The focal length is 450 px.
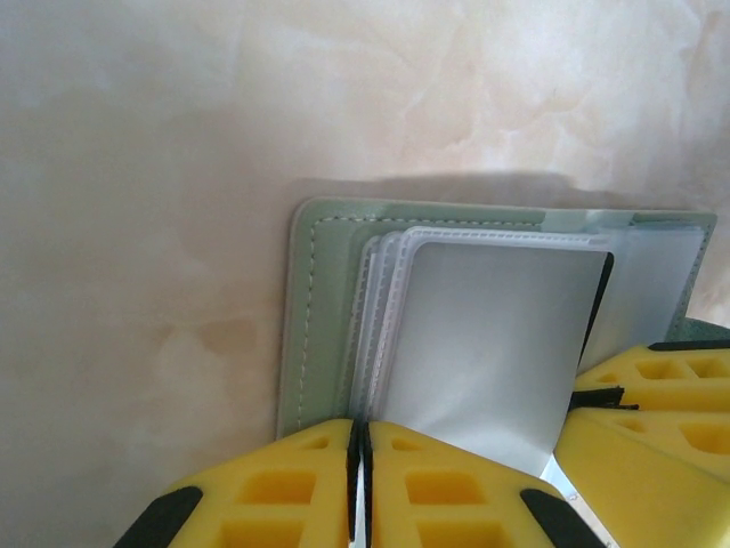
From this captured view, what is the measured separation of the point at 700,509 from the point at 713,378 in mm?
42

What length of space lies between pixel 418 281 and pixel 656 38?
9.1 centimetres

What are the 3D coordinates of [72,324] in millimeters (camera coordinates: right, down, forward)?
(-41, 7, 64)

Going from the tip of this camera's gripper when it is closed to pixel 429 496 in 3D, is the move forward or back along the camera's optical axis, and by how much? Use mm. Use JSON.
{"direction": "back", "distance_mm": 22}

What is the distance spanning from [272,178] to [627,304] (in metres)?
0.121

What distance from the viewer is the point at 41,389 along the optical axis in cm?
6.4

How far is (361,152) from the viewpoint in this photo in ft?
0.259

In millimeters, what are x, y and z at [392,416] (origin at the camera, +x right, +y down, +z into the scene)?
(8, 30, 97)

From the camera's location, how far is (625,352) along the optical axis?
0.434ft

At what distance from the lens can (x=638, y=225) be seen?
0.135m

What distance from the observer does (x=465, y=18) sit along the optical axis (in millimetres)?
81

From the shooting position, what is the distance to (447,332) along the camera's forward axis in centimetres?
9.8

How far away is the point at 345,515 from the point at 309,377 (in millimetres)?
32

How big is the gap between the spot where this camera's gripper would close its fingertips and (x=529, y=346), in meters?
0.049

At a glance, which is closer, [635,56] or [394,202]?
[394,202]

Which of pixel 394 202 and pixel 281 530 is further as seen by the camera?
pixel 394 202

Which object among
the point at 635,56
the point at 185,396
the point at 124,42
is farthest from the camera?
the point at 635,56

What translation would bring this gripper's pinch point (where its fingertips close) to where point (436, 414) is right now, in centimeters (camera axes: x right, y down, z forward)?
(1.7, -0.3, 1.0)

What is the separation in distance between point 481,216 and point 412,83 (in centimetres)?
3.4

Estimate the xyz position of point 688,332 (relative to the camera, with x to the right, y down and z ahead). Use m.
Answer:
(0.115, 0.019, 0.154)

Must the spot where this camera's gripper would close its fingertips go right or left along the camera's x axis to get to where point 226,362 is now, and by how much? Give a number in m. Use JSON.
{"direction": "left", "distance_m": 0.024}

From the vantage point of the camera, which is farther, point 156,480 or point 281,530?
point 156,480

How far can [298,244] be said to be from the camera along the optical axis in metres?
0.077

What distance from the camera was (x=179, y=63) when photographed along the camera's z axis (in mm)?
60

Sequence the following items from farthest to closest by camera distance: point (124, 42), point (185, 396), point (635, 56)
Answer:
1. point (635, 56)
2. point (185, 396)
3. point (124, 42)

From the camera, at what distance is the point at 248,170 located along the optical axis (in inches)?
2.74
